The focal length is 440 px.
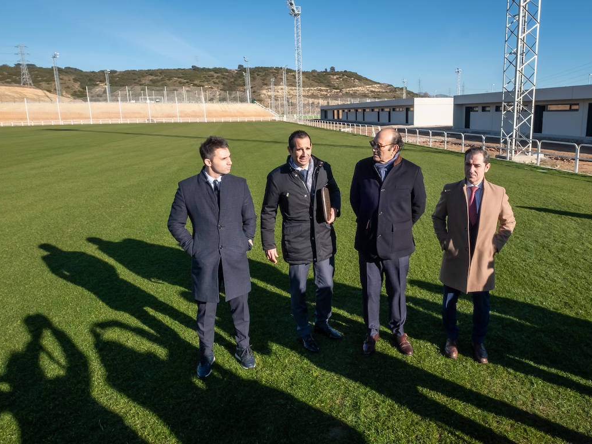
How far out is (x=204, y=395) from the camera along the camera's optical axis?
10.2ft

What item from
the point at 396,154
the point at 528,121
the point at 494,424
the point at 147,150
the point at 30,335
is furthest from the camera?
the point at 528,121

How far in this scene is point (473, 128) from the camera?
3963cm

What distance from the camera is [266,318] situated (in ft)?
14.0

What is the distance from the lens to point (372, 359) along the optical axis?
3.50 meters

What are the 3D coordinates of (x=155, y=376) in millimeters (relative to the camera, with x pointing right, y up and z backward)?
(-1056, -1162, -3333)

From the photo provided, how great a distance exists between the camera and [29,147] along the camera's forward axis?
23833mm

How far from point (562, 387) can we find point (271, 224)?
238 centimetres

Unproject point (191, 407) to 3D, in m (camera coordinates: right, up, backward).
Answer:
(-0.70, -1.25, -2.97)

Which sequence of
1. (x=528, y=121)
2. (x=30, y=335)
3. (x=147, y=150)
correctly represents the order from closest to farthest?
(x=30, y=335) < (x=147, y=150) < (x=528, y=121)

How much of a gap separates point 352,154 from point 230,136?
55.6 feet

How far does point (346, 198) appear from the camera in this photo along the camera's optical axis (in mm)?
9791

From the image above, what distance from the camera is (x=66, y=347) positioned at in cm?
378

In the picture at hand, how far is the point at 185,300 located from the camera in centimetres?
472

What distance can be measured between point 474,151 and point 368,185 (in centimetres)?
81

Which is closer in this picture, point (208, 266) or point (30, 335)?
point (208, 266)

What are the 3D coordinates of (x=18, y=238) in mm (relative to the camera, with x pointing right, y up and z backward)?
(-4488, -267, -7217)

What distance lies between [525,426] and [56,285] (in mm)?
4928

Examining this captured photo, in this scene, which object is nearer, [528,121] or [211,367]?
[211,367]

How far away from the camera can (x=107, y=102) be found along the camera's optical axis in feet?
253

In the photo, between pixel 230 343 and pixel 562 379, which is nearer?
pixel 562 379

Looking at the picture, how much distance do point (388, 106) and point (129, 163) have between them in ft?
148

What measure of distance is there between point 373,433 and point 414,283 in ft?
8.21
